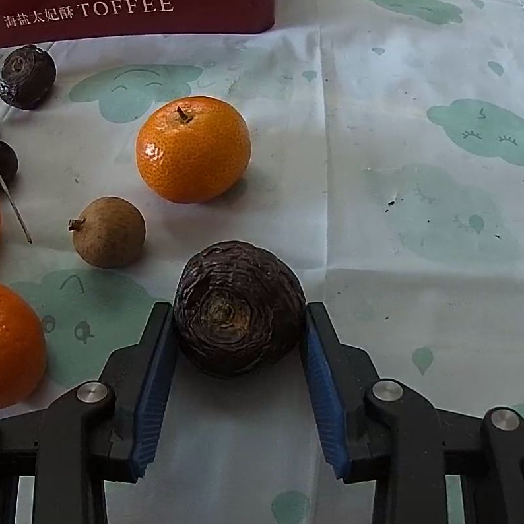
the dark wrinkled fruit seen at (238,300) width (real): 1.5 in
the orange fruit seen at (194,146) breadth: 1.6 in
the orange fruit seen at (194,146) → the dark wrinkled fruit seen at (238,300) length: 2.1 in
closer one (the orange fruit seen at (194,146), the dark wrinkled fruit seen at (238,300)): the dark wrinkled fruit
